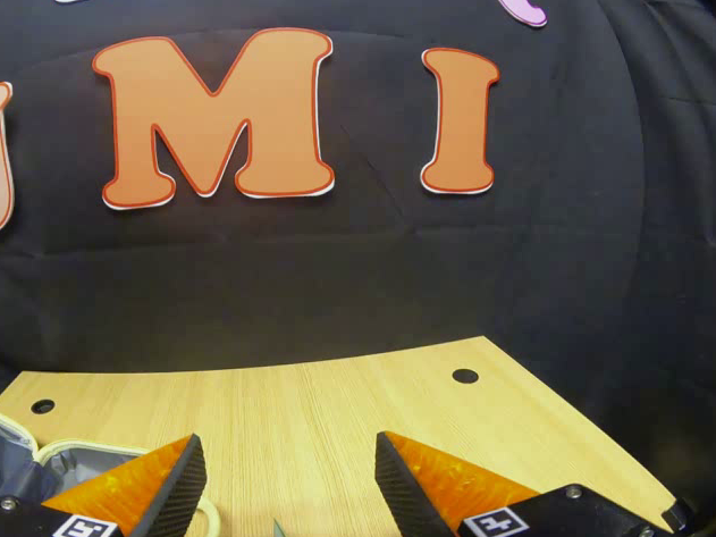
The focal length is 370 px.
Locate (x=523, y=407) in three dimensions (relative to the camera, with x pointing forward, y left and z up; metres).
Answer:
(0.593, -0.323, -0.280)

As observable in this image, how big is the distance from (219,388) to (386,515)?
1.334ft

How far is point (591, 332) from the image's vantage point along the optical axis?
2.684 feet

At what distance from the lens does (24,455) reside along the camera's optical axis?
0.28 m

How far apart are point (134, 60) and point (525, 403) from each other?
36.19 inches

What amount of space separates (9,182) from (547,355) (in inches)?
50.27

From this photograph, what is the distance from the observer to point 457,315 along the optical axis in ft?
2.58

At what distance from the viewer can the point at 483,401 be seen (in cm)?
61.6

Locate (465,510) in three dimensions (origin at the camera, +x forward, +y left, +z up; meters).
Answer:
(0.085, -0.038, -0.080)

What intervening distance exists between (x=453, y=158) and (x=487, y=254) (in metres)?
0.24

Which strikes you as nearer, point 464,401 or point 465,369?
point 464,401

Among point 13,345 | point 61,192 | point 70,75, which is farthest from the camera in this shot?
point 13,345

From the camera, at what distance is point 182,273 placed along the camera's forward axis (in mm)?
559

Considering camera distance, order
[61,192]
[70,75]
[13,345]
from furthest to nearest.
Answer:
[13,345], [61,192], [70,75]

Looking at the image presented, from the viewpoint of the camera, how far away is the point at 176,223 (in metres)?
0.52

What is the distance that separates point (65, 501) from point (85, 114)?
56.9 centimetres

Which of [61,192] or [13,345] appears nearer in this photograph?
[61,192]

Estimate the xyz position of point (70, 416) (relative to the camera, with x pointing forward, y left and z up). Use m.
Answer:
(0.454, 0.494, -0.303)

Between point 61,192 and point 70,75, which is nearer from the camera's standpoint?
point 70,75

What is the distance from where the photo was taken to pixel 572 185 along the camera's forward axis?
2.431 feet

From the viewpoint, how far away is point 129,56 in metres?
0.37

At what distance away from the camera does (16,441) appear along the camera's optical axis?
0.29 metres

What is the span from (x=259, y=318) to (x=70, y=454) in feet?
1.38
